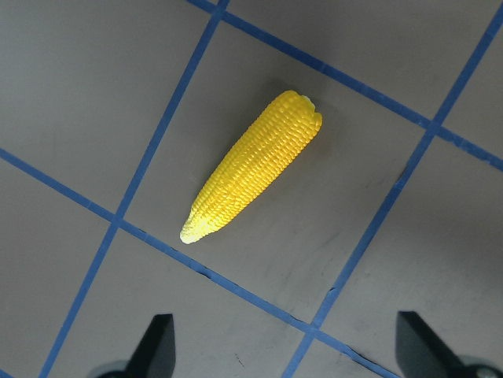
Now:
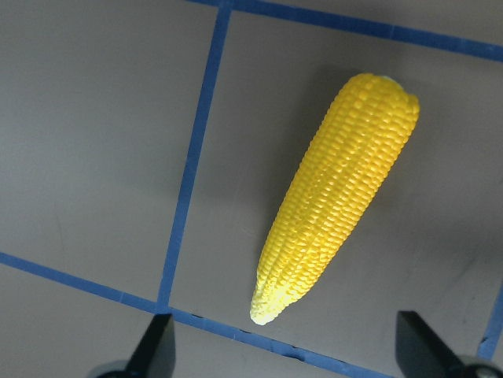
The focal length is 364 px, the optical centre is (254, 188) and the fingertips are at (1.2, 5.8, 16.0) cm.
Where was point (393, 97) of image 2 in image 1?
[303, 111]
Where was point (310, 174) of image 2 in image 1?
[241, 147]
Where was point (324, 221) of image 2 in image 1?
[242, 180]
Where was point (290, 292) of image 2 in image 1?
[210, 223]
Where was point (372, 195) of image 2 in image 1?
[278, 172]
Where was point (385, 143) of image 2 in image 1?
[292, 139]
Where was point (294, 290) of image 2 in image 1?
[213, 222]
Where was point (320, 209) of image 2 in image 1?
[241, 171]
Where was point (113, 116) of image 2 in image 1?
[116, 70]
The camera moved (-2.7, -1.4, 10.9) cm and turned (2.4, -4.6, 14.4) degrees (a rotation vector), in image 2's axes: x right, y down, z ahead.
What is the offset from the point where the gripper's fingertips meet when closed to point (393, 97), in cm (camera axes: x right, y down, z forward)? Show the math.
In image 1: (303, 111)
Lens distortion: small
Corrected for the turn = (303, 111) rotated by (-2.4, 4.6, -14.4) degrees = (313, 112)
Parallax in x = 313 - 393 = -80 px
Pixels from centre = 313 - 254 = 59 px
Depth = (focal length * move right - pixels from centre * move ahead) / parallax = (364 * (-2.7) - 59 * 10.9) / (-80) = (-982.8 - 643.1) / (-80) = -1625.9 / (-80) = 20.3 cm
Right of the camera = (x - centre x) * depth / focal length = (393 - 254) * 20.3 / 364 = 7.8 cm
Down from the camera = (y - centre y) * depth / focal length = (97 - 188) * 20.3 / 364 = -5.1 cm
Offset = (right, down, depth) - fingertips = (7.8, -5.1, 20.3) - (1.2, 5.8, 16.0) = (6.6, -10.9, 4.3) cm
Would the fingertips close on that exact spot? no
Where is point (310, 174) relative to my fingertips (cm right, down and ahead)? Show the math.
In image 1: (241, 147)
Lens distortion: small
Corrected for the turn = (241, 147) rotated by (-2.4, 4.6, -14.4) degrees = (262, 163)
Parallax in x = 262 - 310 = -48 px
Pixels from centre = 262 - 254 = 8 px
Depth = (focal length * move right - pixels from centre * move ahead) / parallax = (364 * (-2.7) - 8 * 10.9) / (-48) = (-982.8 - 87.2) / (-48) = -1070 / (-48) = 22.3 cm
Right of the camera = (x - centre x) * depth / focal length = (310 - 254) * 22.3 / 364 = 3.4 cm
Down from the camera = (y - centre y) * depth / focal length = (174 - 188) * 22.3 / 364 = -0.9 cm
Offset = (right, down, depth) - fingertips = (3.4, -0.9, 22.3) - (1.2, 5.8, 16.0) = (2.2, -6.7, 6.3) cm
Would the fingertips close on that exact spot? no
